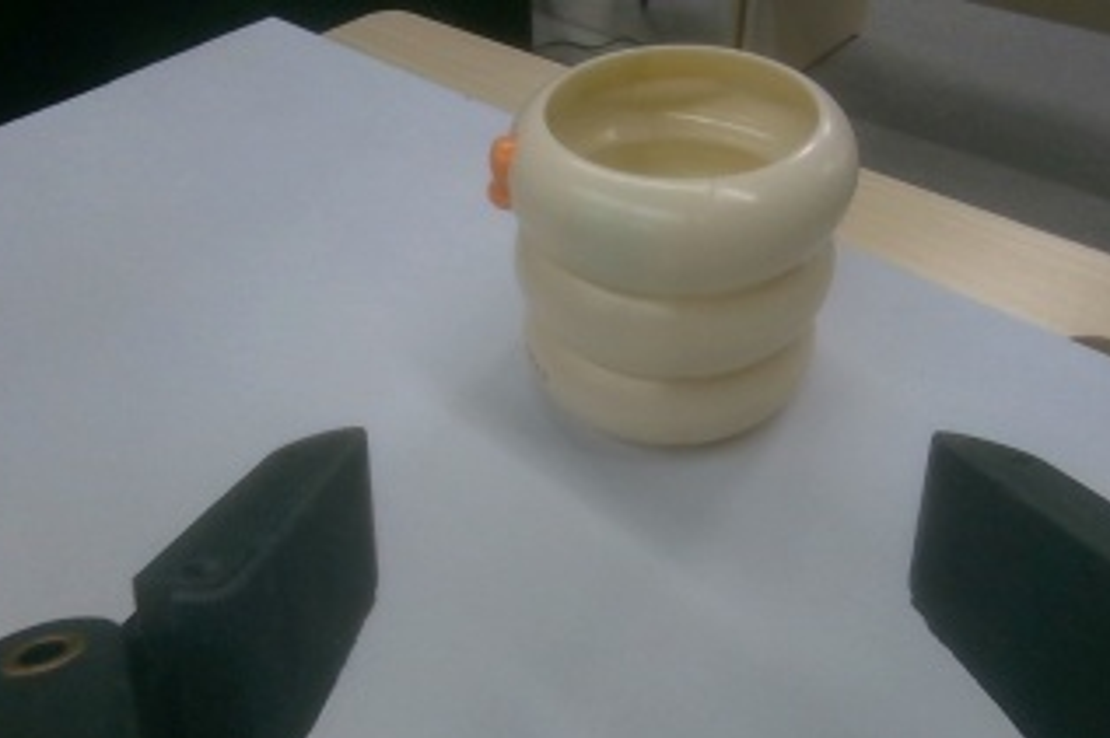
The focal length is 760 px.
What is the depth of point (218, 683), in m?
0.065
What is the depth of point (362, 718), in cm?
21.1
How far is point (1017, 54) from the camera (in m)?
1.957
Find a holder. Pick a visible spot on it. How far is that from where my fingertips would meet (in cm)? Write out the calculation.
Where the fingertips would meet: pixel (636, 463), depth ≈ 11.2 cm
Holder: pixel (684, 239), depth ≈ 19.8 cm
Forward = object depth - fingertip depth = 19.8 - 11.2 = 8.6 cm
Right of the fingertips ≈ 1.9 cm
Down from the fingertips ≈ -5.3 cm
Straight-line distance = sqrt(forward^2 + right^2 + down^2) = sqrt(8.6^2 + 1.9^2 + (-5.3)^2) = 10.3 cm
